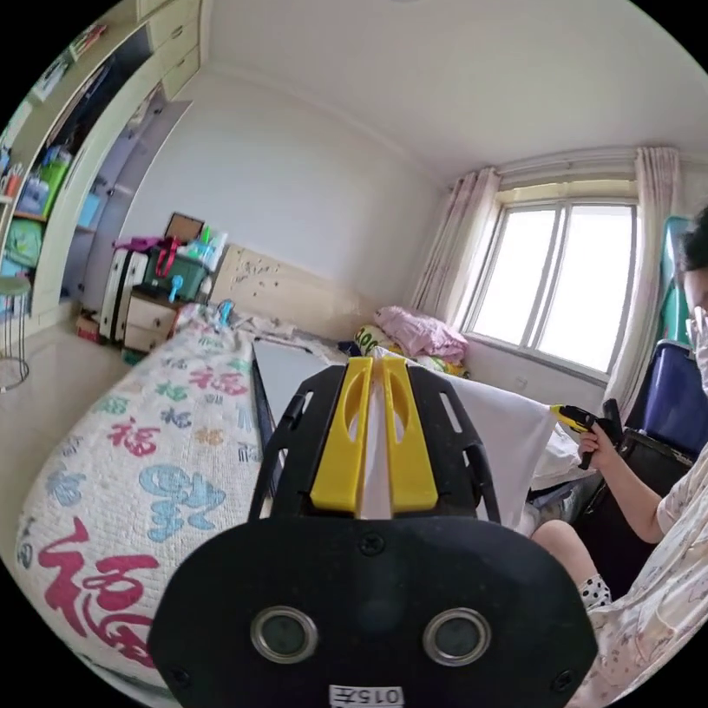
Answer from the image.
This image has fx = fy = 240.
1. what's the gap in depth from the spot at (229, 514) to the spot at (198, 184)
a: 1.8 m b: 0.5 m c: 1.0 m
a
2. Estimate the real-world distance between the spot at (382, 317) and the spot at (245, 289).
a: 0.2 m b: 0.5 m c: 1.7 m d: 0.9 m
c
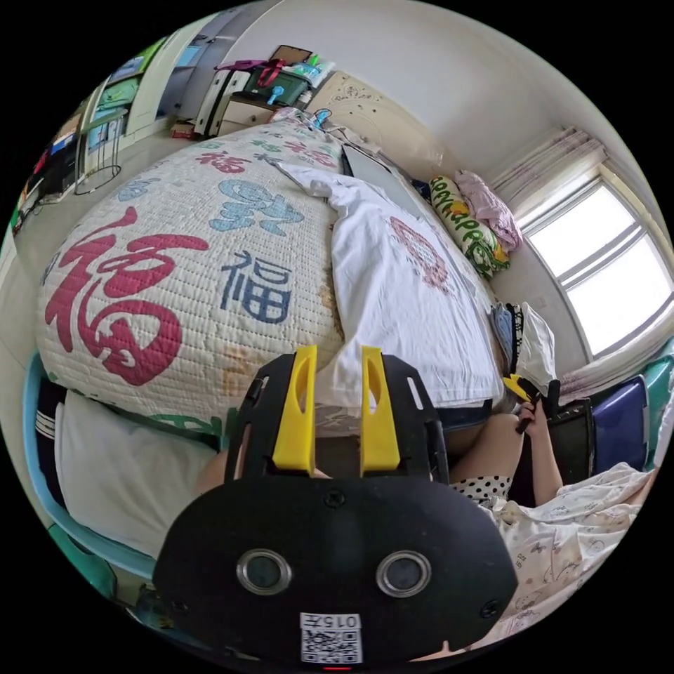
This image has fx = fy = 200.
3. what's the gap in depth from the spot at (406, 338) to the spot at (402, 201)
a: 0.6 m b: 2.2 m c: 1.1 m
a
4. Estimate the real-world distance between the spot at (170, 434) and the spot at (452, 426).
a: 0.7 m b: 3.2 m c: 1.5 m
a
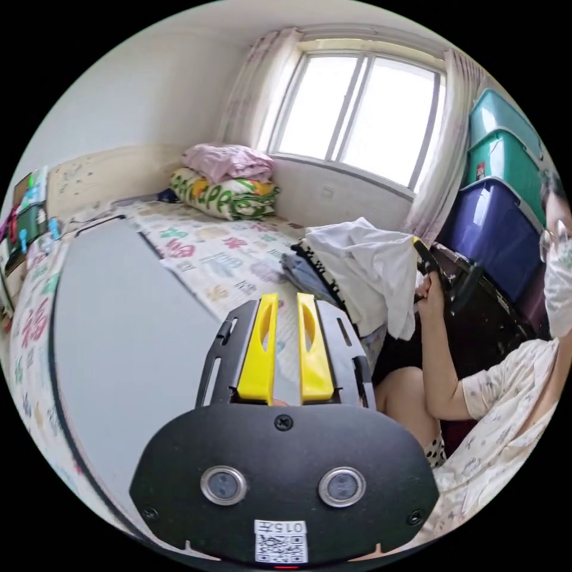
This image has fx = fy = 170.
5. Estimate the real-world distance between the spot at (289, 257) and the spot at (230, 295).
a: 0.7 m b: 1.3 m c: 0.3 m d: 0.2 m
c
